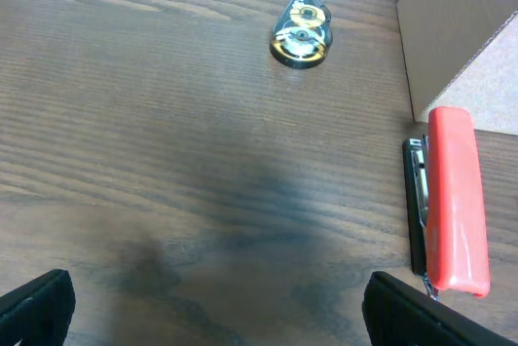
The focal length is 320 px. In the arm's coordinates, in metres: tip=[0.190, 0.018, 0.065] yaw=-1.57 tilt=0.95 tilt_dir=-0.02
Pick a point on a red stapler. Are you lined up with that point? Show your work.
Red stapler: pixel (442, 167)
Where the gripper would land if it went straight down: (210, 311)
Offset right in the image: about 0.120 m
Offset up in the image: about 0.068 m
Image right, in the arm's axes = (cos(yaw), sin(yaw)) = (cos(-1.57), sin(-1.57)) = (0.001, -1.000)
Image up, in the arm's axes = (-sin(yaw), cos(yaw)) = (1.000, 0.001)
Move = offset right * image right + offset up * image up = 0.120 * (0.001, -1.000) + 0.068 * (1.000, 0.001) = (0.068, -0.120) m
Goal = tip + move = (0.190, 0.018) + (0.068, -0.120) = (0.258, -0.102) m
Distance to move = sqrt(0.068^2 + (-0.120)^2) = 0.138 m
Lined up (within 0.02 m)? 0.138 >= 0.02, so no
